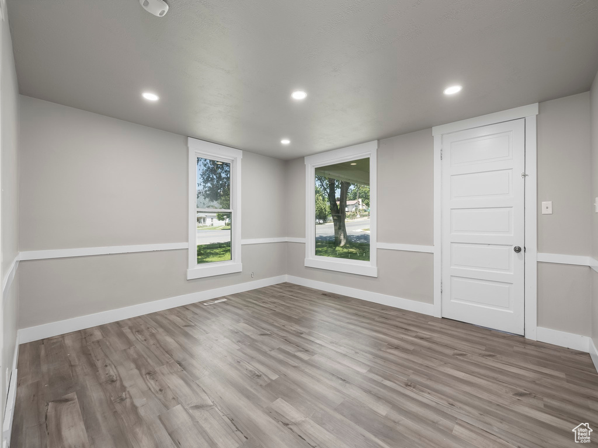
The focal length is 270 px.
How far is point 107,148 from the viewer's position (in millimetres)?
3385

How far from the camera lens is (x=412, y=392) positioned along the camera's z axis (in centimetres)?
202

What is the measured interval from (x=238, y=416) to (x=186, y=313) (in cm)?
226

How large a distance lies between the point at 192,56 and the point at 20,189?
2.36 metres

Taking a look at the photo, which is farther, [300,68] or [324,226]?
[324,226]

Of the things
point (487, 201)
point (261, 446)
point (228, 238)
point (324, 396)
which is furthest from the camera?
point (228, 238)

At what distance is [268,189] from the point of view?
17.9 ft

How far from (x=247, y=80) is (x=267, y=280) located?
12.3 feet

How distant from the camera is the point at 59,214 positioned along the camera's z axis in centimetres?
304

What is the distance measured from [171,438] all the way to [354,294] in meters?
3.40

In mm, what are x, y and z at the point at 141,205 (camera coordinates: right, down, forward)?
(-2136, -258, 3662)

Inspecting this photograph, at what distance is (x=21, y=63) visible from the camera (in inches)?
88.6

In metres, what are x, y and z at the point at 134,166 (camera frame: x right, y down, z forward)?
(-2.21, -0.77, 3.61)

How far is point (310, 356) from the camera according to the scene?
2568 mm

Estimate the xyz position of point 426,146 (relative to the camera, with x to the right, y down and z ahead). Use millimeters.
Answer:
(1779, -1092, 3779)

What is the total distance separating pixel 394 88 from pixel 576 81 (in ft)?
5.36

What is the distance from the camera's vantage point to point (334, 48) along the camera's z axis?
204cm

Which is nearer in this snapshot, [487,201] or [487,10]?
[487,10]

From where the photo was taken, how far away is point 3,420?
59.1 inches

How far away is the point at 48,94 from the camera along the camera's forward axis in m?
2.80

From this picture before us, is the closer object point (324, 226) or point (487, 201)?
point (487, 201)

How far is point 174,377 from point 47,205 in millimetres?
2406

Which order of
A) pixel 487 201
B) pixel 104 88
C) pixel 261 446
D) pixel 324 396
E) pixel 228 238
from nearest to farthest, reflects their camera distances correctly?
1. pixel 261 446
2. pixel 324 396
3. pixel 104 88
4. pixel 487 201
5. pixel 228 238
